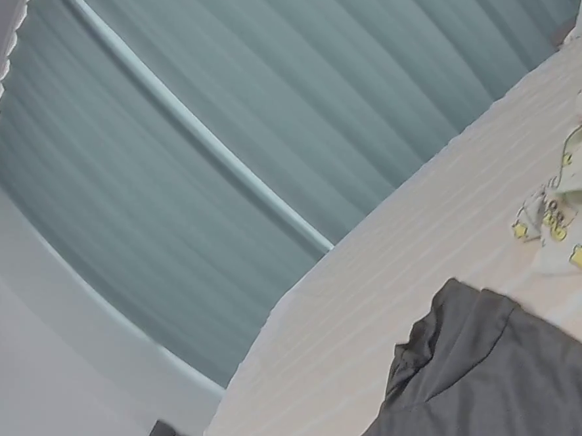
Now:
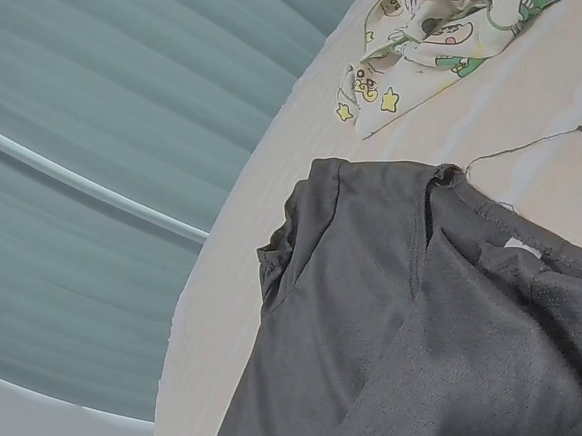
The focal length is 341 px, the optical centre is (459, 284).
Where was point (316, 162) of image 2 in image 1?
[486, 292]
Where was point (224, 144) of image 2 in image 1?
[369, 169]
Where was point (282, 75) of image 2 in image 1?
[441, 122]
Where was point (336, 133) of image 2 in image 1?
[502, 241]
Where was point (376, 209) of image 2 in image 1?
[545, 385]
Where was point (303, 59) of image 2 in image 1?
[465, 113]
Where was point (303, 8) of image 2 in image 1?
[475, 63]
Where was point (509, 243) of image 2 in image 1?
out of view
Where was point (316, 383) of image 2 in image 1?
out of view
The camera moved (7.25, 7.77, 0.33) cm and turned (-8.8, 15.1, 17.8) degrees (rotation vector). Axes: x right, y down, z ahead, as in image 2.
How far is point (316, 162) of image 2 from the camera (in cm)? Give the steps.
Match in image 1: (486, 292)
Lens distortion: too large to triangulate
Estimated depth ≈ 29.1 cm
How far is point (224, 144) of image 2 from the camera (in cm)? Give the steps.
Match in image 1: (369, 169)
Lens distortion: too large to triangulate
Estimated depth ≈ 123.1 cm
